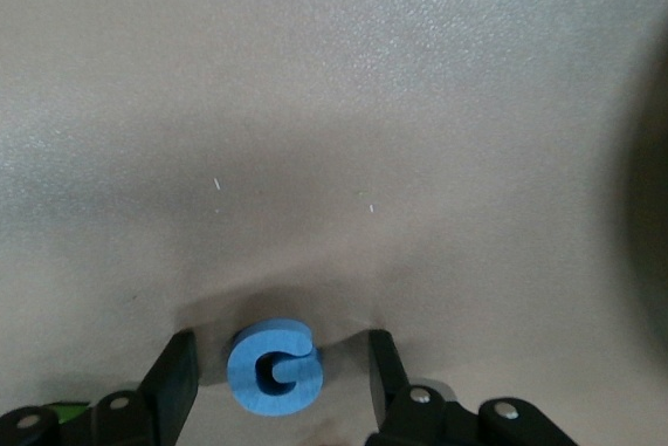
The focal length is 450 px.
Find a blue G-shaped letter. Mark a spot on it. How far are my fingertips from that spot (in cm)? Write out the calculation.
Where the fingertips would meet: at (282, 351), depth: about 16.4 cm
Blue G-shaped letter: at (275, 369), depth: about 14.7 cm
Forward = object depth - fingertip depth = 14.7 - 16.4 = -1.7 cm
Right of the fingertips: about -0.1 cm
Down from the fingertips: about 0.0 cm
Total distance = sqrt(forward^2 + right^2 + down^2) = sqrt((-1.7)^2 + (-0.1)^2 + 0.0^2) = 1.7 cm
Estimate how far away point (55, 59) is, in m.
0.135
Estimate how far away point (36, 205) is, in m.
0.143
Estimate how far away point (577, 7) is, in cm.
13.4
